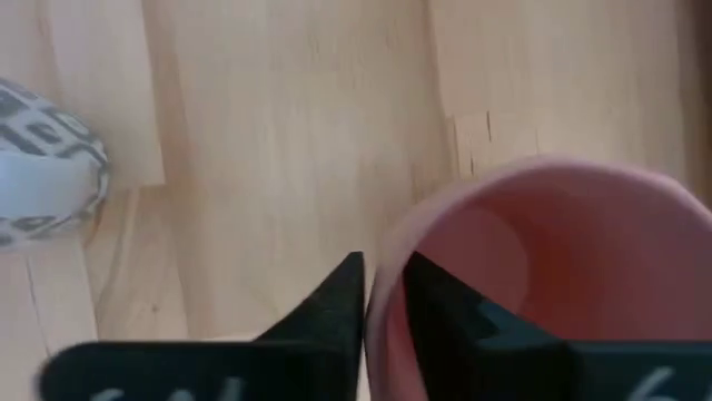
In terms of depth, which comes first from the camera: the point at [658, 290] or the point at [179, 95]? Tell me briefly.
Answer: Should be the point at [658, 290].
What is the distance between the camera and the point at [278, 103]? Answer in a sentence.
Answer: The camera is 6.7 inches from the point at [278, 103].
distance from camera to the point at [552, 60]? Answer in a sentence.
Answer: It's about 6.5 inches away.
